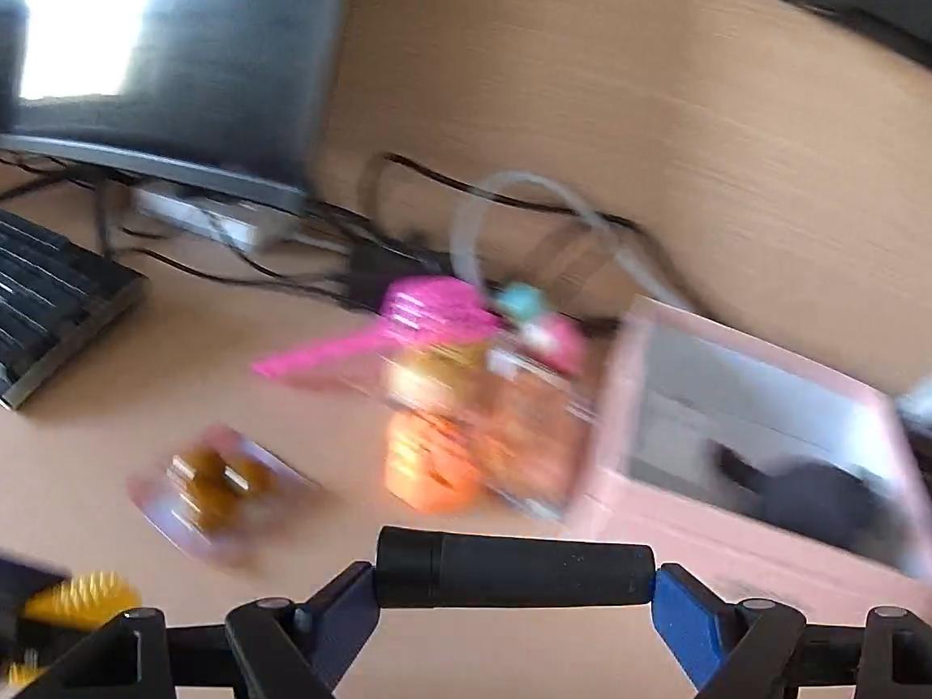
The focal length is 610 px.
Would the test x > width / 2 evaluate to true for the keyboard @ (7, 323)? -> no
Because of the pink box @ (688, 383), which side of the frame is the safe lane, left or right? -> left
